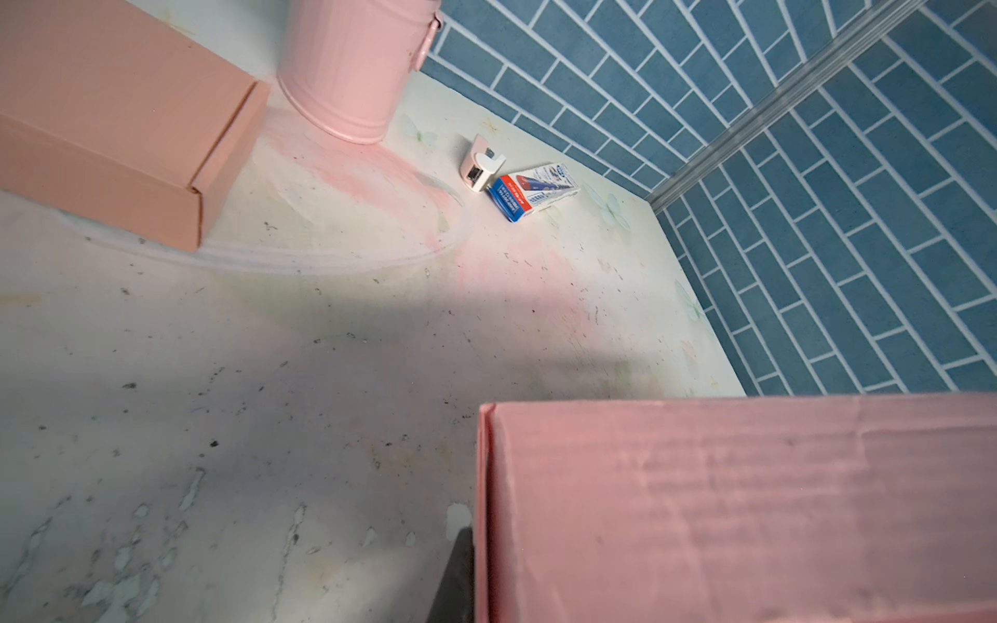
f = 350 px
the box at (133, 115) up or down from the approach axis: up
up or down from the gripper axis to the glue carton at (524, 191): up
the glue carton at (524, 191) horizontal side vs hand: right
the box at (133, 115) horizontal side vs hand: left
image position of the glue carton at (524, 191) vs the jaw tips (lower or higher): higher
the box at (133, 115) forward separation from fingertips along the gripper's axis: 13.4 cm
